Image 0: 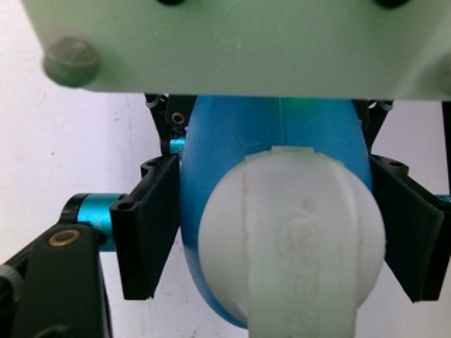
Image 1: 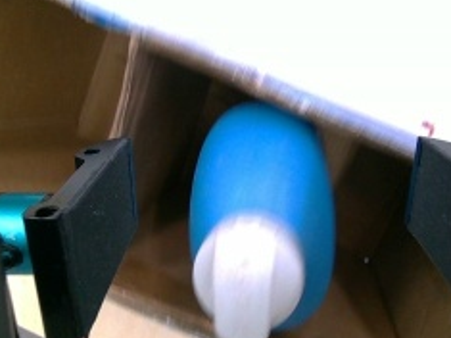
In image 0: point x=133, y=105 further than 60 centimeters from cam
No
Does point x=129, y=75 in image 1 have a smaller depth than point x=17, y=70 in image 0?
Yes
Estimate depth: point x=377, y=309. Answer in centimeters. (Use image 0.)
~28.5 centimeters
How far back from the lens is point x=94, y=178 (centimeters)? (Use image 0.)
~30.4 centimeters
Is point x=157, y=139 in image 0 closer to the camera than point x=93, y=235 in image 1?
No
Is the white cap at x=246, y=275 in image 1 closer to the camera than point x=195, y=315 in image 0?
Yes
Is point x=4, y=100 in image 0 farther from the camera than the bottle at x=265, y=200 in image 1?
Yes
